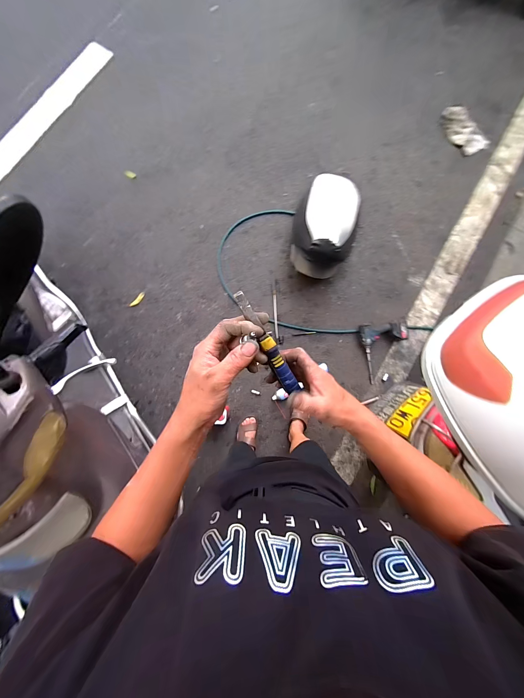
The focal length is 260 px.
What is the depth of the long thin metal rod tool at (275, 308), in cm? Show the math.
Opposite edges: (274, 279), (280, 345)
Real span across the view ≈ 36.1 cm
Span in the image = √((280 - 274)² + (345 - 279)²) = 66 px
Distance = focal length × real span / span in the image = 260 × 36.1 / 66 = 142.2 cm
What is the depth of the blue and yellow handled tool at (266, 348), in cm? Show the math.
Opposite edges: (235, 293), (295, 392)
Real span across the view ≈ 14.7 cm
Span in the image = √((295 - 235)² + (392 - 293)²) = 116 px
Distance = focal length × real span / span in the image = 260 × 14.7 / 116 = 32.9 cm
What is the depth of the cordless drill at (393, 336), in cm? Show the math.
Opposite edges: (370, 325), (371, 384)
Real span across the view ≈ 31.2 cm
Span in the image = √((371 - 370)² + (384 - 325)²) = 59 px
Distance = focal length × real span / span in the image = 260 × 31.2 / 59 = 137.5 cm
